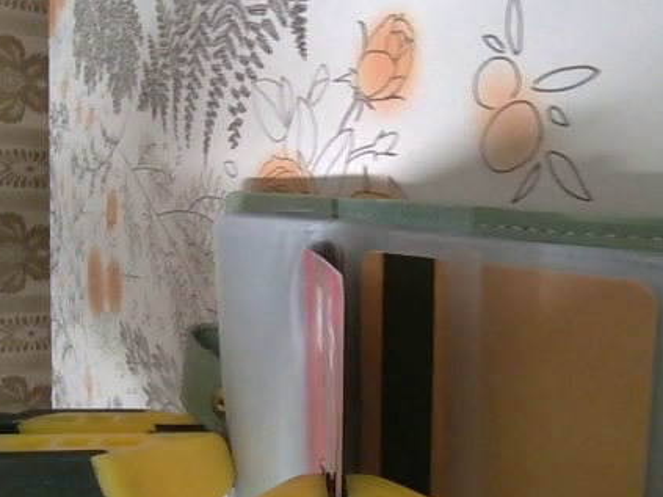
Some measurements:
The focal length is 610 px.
Q: Does the gap between the lens and the point at column 536, row 314 exceed 5 inches? Yes or no?
A: No
Q: What's the distance to the point at column 358, row 229 from the camera position? Reply in plain English.
A: Relative to the camera, the point at column 358, row 229 sits at a depth of 4.8 inches.
Q: How far back from the lens is the point at column 119, row 193? Reply in plain English.
A: The distance from the camera to the point at column 119, row 193 is 11.8 inches.
Q: Let me check the distance from the point at column 554, row 256 to the point at column 643, row 21. Reply in plain English.
A: The distance of the point at column 554, row 256 from the point at column 643, row 21 is about 1.3 inches.
Q: Checking: how far is the point at column 554, row 256 from my camera right now? Reply in plain English.
A: The point at column 554, row 256 is at a depth of 3.4 inches.
Q: What is the distance between the camera and the point at column 441, row 424? Reply in plain English.
A: In camera coordinates, the point at column 441, row 424 has a depth of 4.1 inches.
Q: I'd like the distance from the camera to the point at column 643, row 21. Reply in plain English.
A: The distance between the camera and the point at column 643, row 21 comes out to 3.3 inches.
